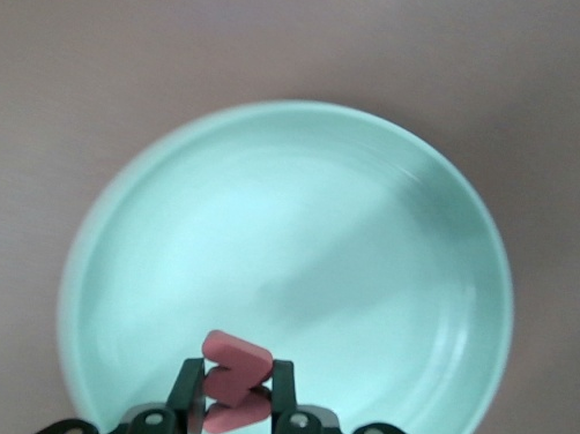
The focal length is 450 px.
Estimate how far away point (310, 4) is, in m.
0.203
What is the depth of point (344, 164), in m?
0.206
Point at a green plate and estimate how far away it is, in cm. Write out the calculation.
Location: (296, 226)
Endpoints: (70, 256), (511, 289)
Size in the image = sqrt((511 - 70)^2 + (289 - 256)^2) = 442 px
Actual size ≈ 20.8 cm
Depth = focal length * actual size / size in the image = 450 * 20.8 / 442 = 21.2 cm
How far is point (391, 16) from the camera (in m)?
0.206
